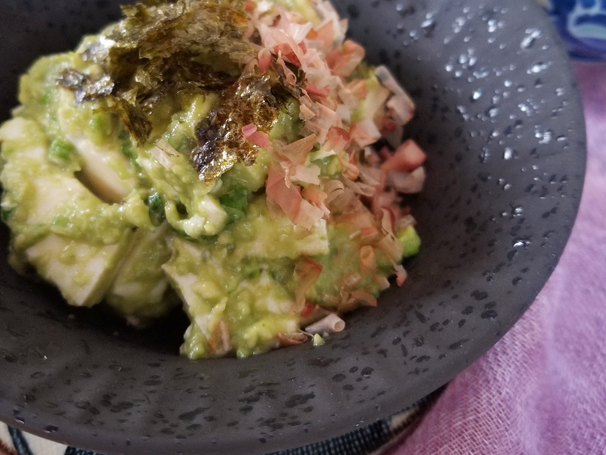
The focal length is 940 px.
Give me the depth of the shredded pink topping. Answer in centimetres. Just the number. 23.0
